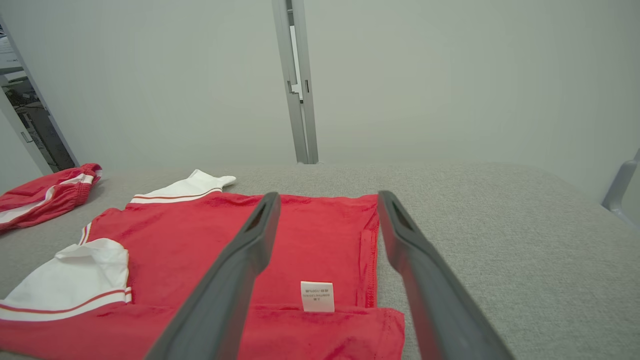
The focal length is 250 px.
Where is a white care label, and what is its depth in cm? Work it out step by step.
Pixel: (316, 291)
Opposite edges: (301, 296), (333, 296)
Apparent span = 333 - 301 = 32 px
True span ~ 2.6 cm
Depth = focal length * true span / apparent span = 250 * 2.6 / 32 = 20.3 cm
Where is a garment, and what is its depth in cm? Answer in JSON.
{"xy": [50, 195], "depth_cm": 42.7}
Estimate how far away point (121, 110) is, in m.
0.858
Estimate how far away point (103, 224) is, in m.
0.347
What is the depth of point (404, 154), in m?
0.776
